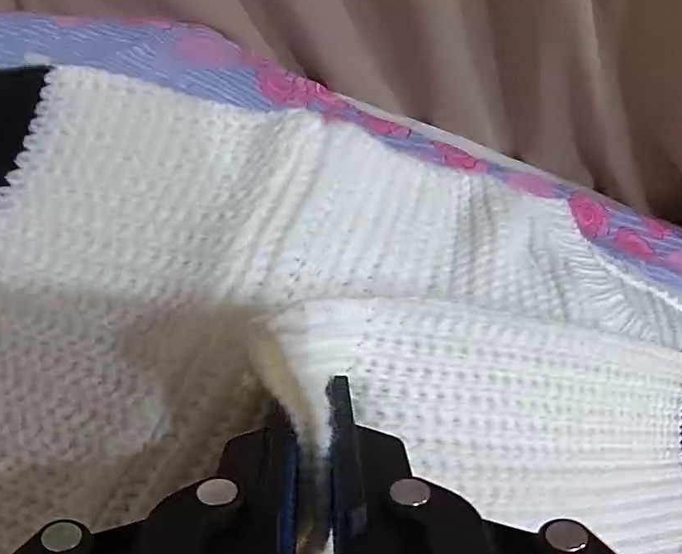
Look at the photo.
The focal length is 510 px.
[request] From the camera, how far is the spot at pixel (198,330)?
(a) 11.7 centimeters (b) 5.7 centimeters (c) 24.0 centimeters
[reply] a
[request] i need the depth for the spot at pixel (250,447)
(a) 3.5 centimeters (b) 5.6 centimeters (c) 9.0 centimeters (d) 14.5 centimeters
[reply] c
[request] Depth check: which is nearer the camera, the spot at pixel (464,268) or the spot at pixel (209,242)?
(a) the spot at pixel (209,242) (b) the spot at pixel (464,268)
[reply] a
